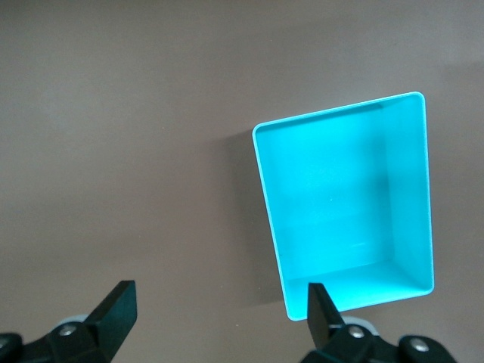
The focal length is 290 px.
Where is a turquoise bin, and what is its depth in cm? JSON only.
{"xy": [332, 197], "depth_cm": 52.8}
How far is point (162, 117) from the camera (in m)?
0.49
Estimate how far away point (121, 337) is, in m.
0.13
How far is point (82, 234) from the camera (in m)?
0.53
